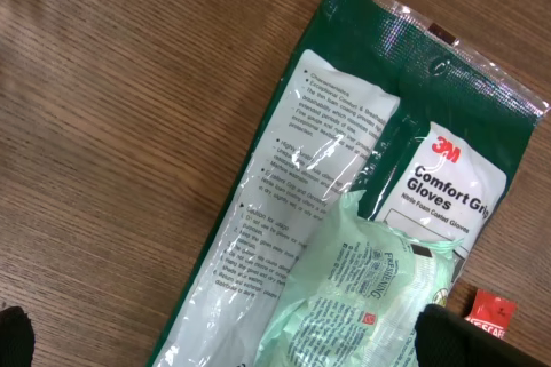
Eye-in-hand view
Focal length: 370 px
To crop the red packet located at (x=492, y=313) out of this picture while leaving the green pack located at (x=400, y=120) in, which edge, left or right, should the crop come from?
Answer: right
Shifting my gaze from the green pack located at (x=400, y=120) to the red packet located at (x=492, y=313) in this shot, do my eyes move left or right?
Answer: right
